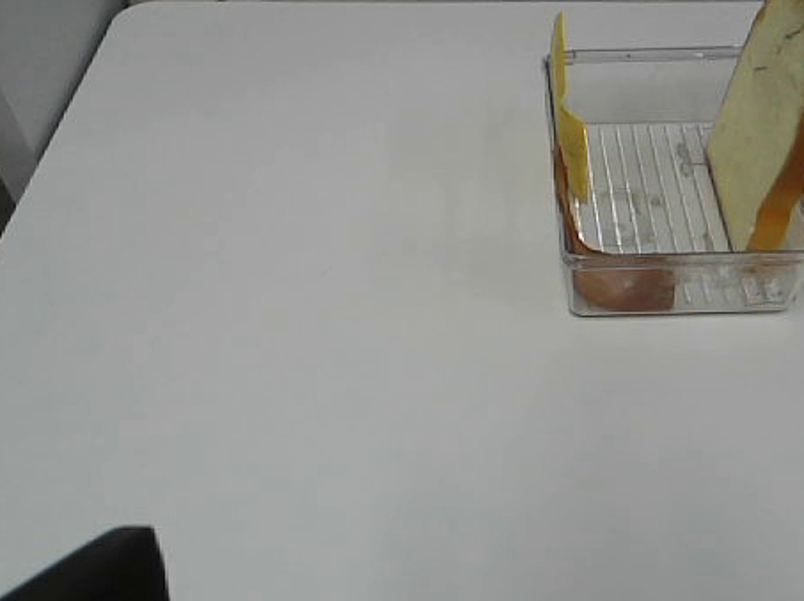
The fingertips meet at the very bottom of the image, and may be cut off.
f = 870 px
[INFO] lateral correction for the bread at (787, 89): right
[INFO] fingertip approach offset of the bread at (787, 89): 0.361 meters
